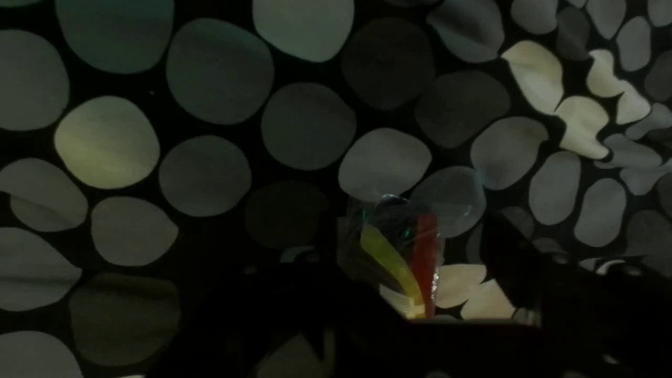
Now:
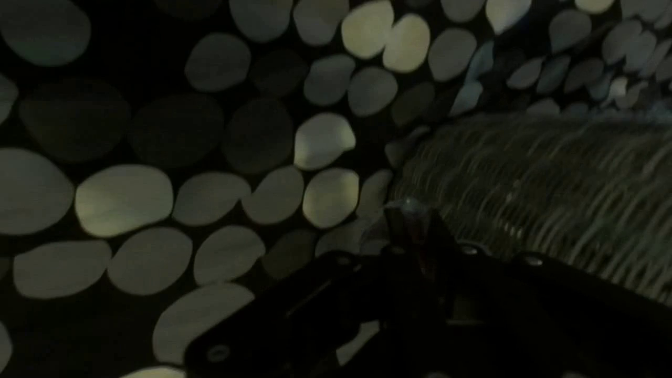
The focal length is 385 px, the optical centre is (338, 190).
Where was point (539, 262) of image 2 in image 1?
on the gripper
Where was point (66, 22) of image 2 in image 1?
[154, 236]
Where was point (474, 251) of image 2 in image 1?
on the gripper
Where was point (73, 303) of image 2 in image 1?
out of view
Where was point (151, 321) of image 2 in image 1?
out of view
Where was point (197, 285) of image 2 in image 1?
out of view
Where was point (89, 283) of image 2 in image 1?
out of view
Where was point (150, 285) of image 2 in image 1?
out of view
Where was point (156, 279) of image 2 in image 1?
out of view
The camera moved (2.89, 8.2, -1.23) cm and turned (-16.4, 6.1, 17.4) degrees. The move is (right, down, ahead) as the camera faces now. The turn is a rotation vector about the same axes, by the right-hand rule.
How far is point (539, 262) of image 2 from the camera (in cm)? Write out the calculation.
Match in image 1: it moves with the camera, so can't triangulate
Depth ≈ 11.8 cm
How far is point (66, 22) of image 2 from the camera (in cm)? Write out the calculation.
Match in image 1: (154, 236)
Lens distortion: small
Corrected for the turn = (154, 236) rotated by (16.4, -6.1, -17.4) degrees = (111, 188)
Parallax in y = 188 - 22 = 166 px
Pixels from centre = 188 - 190 = -2 px
Depth = (focal length * move down - pixels from centre * move ahead) / parallax = (385 * 8.2 - (-2) * (-1.23)) / 166 = (3157 - 2.46) / 166 = 3154.54 / 166 = 19.0 cm
